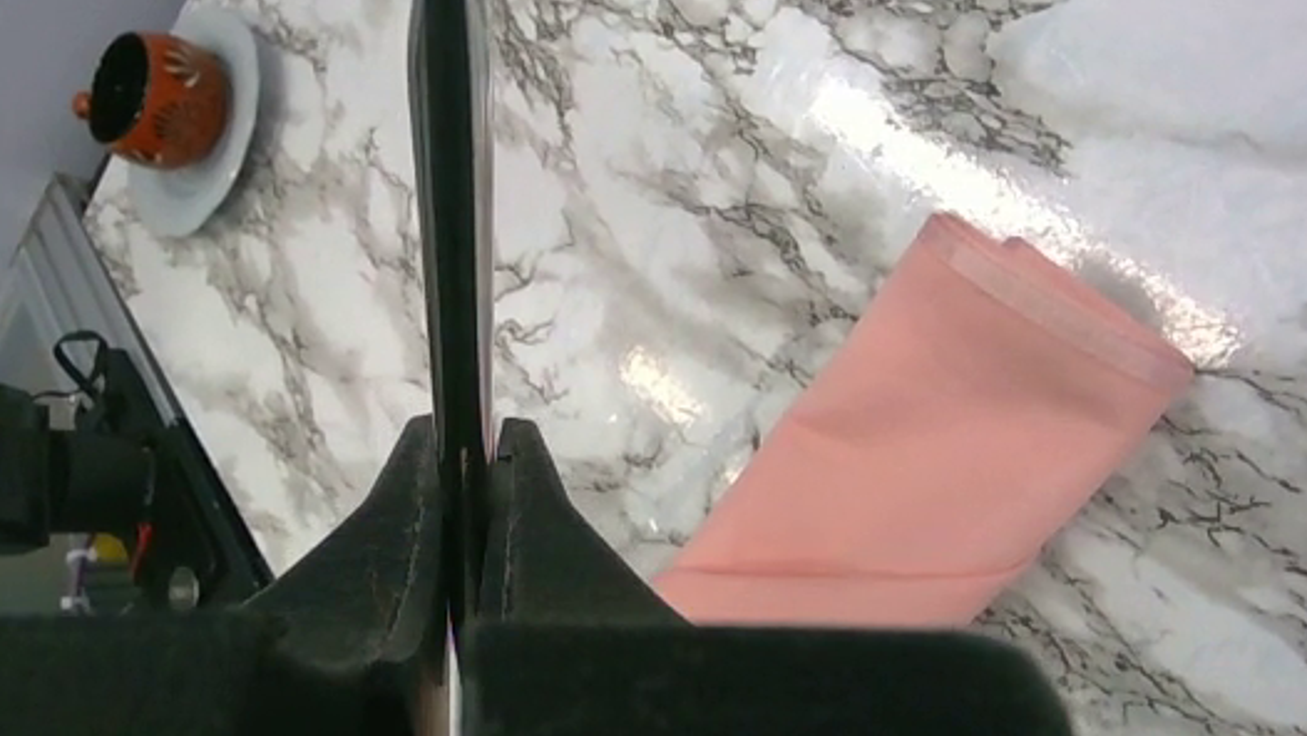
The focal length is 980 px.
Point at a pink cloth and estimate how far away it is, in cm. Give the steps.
Location: (987, 394)
Opposite edges: (808, 389), (1032, 559)
Size in pixels = √((1032 − 808)² + (559 − 389)²) = 281 px
Physical size ≈ 8.4 cm
Depth = focal length × physical size ÷ size in pixels = 980 × 8.4 ÷ 281 = 29.3 cm
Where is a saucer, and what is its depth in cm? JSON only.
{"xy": [175, 202], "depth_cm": 61.5}
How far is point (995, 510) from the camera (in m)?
0.286
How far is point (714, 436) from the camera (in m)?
0.370
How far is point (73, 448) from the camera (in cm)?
56.7
